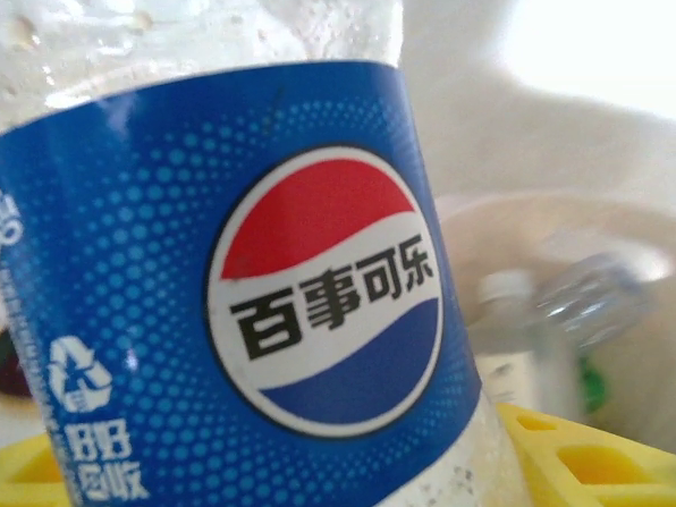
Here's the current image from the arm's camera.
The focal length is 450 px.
Q: Find out if the point at (509, 197) is farther than 7 inches from the camera
Yes or no?
A: Yes
Q: Is the bin at (650, 373) more distant from the camera than 30 inches? Yes or no?
A: No
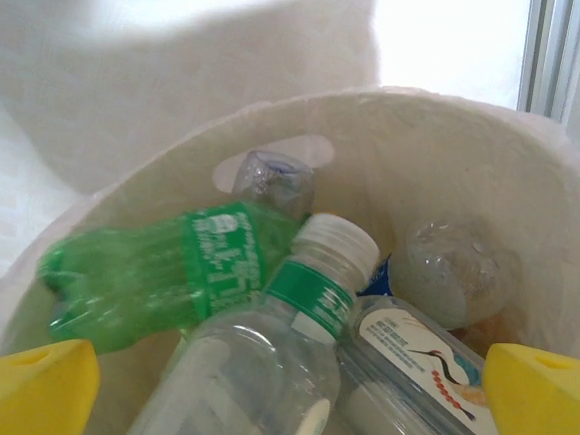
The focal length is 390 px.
Q: Find out if the labelled bottle at (418, 368) is farther than 4 inches from the camera
Yes or no?
A: Yes
Q: Is the white cap at (338, 238) more distant from the camera than 10 inches? Yes or no?
A: No
